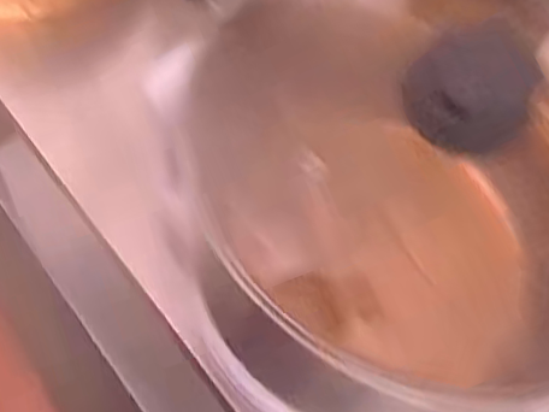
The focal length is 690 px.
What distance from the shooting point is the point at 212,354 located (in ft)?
1.844

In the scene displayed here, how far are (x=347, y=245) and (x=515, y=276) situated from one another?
119 mm

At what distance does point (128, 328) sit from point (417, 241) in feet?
4.202

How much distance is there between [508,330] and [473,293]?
33 millimetres

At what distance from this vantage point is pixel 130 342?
5.515ft

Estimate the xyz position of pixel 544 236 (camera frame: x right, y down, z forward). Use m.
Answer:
(0.184, 0.019, 0.505)

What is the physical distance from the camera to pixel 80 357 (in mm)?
1719

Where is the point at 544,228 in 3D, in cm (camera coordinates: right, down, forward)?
(18.4, 1.3, 50.4)

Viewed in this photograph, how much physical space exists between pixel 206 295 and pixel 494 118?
0.298 meters

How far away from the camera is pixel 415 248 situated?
533 millimetres

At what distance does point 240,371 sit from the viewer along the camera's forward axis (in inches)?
21.95

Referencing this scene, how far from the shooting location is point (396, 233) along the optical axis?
534 mm

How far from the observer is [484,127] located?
0.334 meters

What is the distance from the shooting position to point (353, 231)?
0.542m

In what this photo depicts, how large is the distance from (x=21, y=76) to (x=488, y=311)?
0.505 meters

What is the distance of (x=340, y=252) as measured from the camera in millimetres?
547

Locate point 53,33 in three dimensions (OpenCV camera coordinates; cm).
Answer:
(-23.9, -18.6, 71.0)

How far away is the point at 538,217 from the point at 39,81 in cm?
49.8
